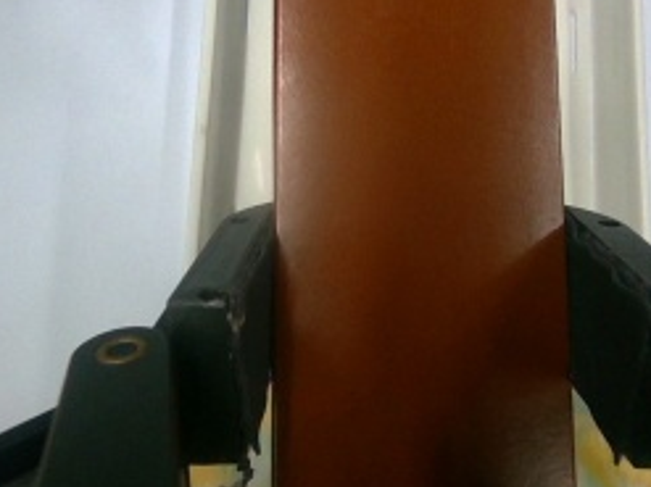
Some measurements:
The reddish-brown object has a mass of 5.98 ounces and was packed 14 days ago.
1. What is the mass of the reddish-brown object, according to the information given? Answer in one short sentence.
Its mass is 5.98 ounces.
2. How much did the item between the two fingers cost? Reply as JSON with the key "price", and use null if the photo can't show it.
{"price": null}
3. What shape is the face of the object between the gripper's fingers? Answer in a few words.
A long rectangle.
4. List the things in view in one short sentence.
There is a reddish-brown box-like object, two dark gripper fingers, pale raised edges behind them, a whitish surface and a bit of yellowish pattern at the bottom.
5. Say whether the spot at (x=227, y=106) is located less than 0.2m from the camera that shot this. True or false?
False.
